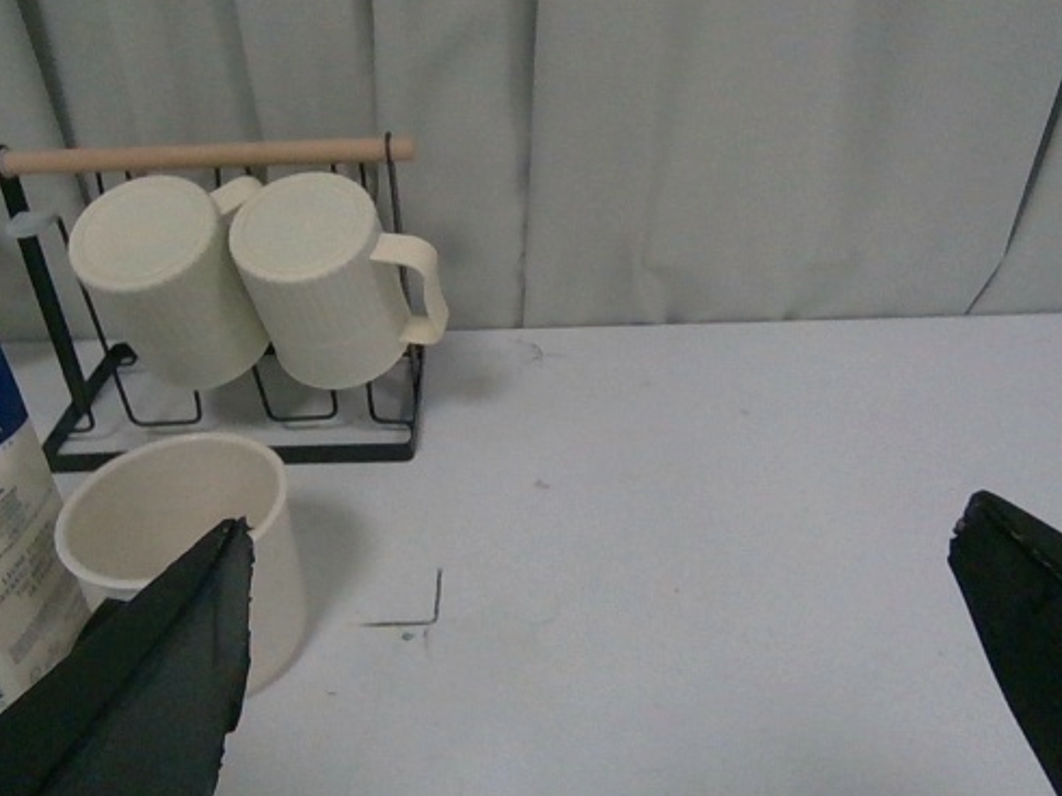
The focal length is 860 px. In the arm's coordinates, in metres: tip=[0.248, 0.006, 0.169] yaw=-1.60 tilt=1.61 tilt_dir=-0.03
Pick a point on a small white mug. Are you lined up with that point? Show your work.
Small white mug: pixel (148, 245)
Spot straight below the gripper: below the picture
Offset right in the picture ≈ -0.184 m
Offset up in the picture ≈ 0.318 m
Picture right, in the arm's axes = (cos(yaw), sin(yaw)) = (cos(-1.60), sin(-1.60)) = (-0.029, -1.000)
Picture up, in the arm's axes = (-sin(yaw), cos(yaw)) = (1.000, -0.029)
Move = offset right × picture right + offset up × picture up = -0.184 × (-0.029, -1.000) + 0.318 × (1.000, -0.029) = (0.323, 0.175) m
New position = tip + move = (0.248, 0.006) + (0.323, 0.175) = (0.571, 0.181) m
Distance to move = √(0.323² + 0.175²) = 0.367 m
Lined up (within 0.02 m)? 0.367 ≥ 0.02, so no
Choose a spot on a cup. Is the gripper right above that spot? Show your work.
Cup: pixel (316, 260)
Spot straight below the gripper: below the picture
Offset right in the picture ≈ -0.100 m
Offset up in the picture ≈ 0.308 m
Picture right, in the arm's axes = (cos(yaw), sin(yaw)) = (cos(-1.60), sin(-1.60)) = (-0.029, -1.000)
Picture up, in the arm's axes = (-sin(yaw), cos(yaw)) = (1.000, -0.029)
Move = offset right × picture right + offset up × picture up = -0.100 × (-0.029, -1.000) + 0.308 × (1.000, -0.029) = (0.311, 0.091) m
New position = tip + move = (0.248, 0.006) + (0.311, 0.091) = (0.559, 0.097) m
Distance to move = √(0.311² + 0.091²) = 0.324 m
Lined up (within 0.02 m)? 0.324 ≥ 0.02, so no
